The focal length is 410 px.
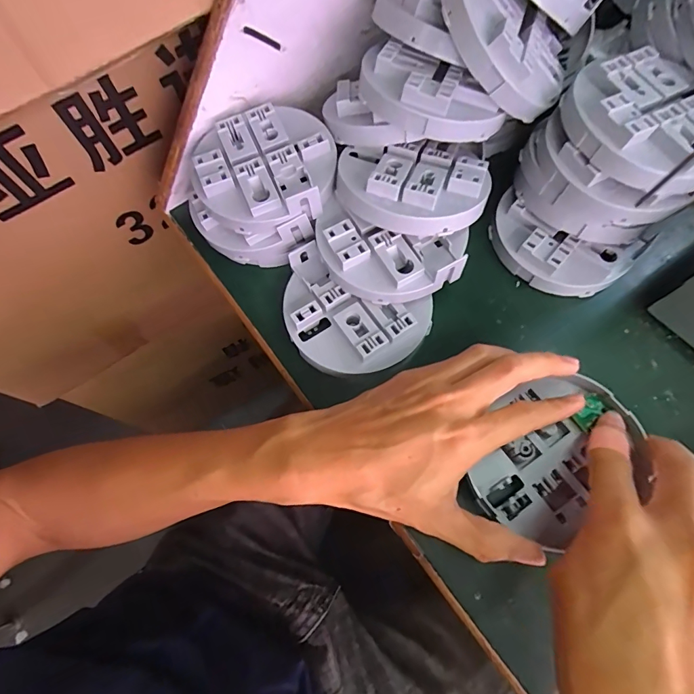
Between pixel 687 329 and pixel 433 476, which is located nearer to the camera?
pixel 433 476

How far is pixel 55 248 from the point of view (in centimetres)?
39.0

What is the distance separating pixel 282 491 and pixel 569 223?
259 mm

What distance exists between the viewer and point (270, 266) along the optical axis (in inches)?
12.48

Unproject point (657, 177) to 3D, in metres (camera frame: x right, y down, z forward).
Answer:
(0.179, -0.097, 0.240)

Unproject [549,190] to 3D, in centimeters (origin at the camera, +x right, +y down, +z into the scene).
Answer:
(13.6, -10.5, 27.8)

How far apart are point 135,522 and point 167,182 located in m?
0.253

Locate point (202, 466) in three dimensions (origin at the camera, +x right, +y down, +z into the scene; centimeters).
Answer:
(-8.9, 7.4, 25.2)

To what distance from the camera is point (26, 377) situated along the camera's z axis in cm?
48.4

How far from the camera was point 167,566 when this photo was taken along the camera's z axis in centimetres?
41.9

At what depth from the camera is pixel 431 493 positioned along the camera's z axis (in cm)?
22.2

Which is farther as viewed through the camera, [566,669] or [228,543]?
[228,543]

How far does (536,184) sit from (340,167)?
13.7cm

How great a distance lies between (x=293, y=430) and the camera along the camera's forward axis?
0.244 meters

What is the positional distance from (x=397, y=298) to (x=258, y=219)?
0.107m

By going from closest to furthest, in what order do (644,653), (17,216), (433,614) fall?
(644,653)
(17,216)
(433,614)

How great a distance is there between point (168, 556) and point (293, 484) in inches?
11.49

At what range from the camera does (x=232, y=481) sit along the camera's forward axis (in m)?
0.243

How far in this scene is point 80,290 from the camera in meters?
0.444

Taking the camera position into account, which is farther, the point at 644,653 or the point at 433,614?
the point at 433,614

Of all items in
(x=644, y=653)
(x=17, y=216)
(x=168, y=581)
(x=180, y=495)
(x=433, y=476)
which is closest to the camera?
(x=644, y=653)

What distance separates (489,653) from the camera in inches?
9.06

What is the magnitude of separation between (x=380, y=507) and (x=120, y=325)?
17.04 inches
